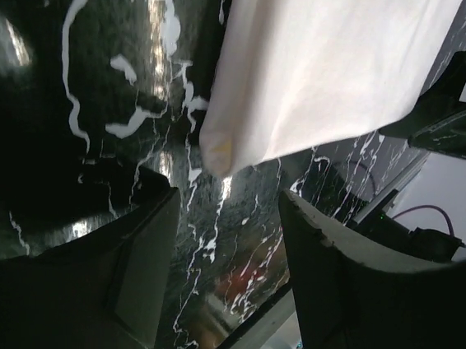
- How far from the tips of my gripper is the white cloth near (334,36)? Tell me briefly.
- About 9.2 centimeters straight-line.
